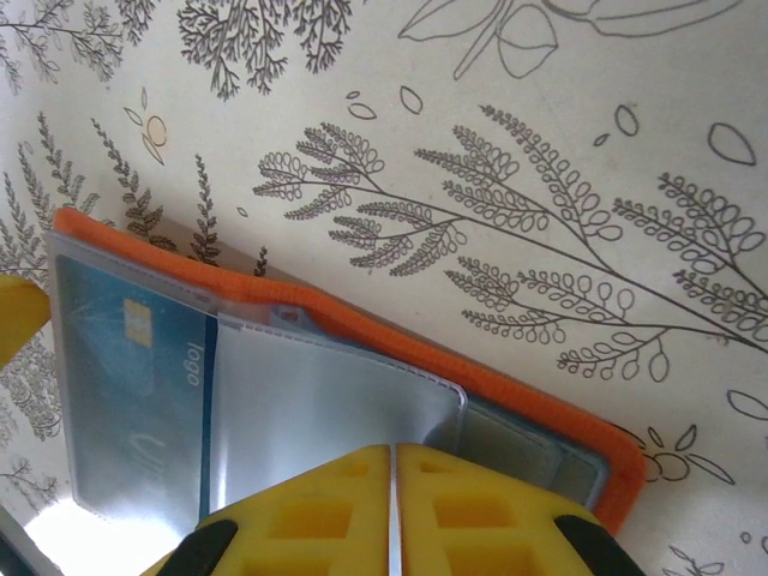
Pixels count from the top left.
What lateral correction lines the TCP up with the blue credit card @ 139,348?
Left: 2.5 inches.
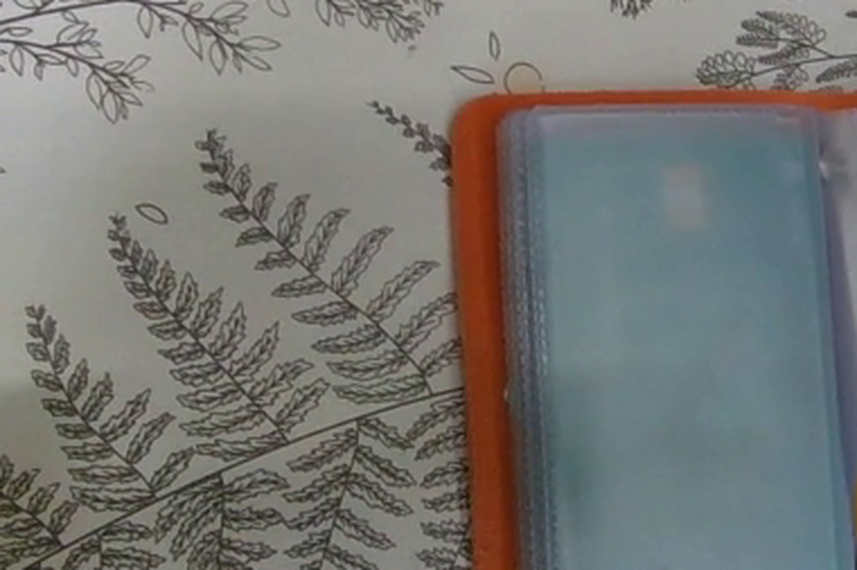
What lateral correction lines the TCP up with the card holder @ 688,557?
Right: 1.8 inches.
